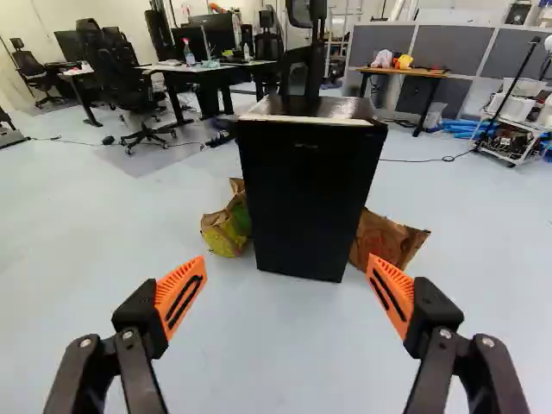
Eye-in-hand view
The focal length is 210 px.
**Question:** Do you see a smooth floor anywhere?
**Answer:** Yes

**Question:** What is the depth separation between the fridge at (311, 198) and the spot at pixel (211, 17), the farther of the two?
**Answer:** Around 4.1 ft

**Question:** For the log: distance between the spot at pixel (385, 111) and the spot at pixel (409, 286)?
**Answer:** Around 12.5 ft

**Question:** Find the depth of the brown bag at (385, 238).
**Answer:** Around 3.4 ft

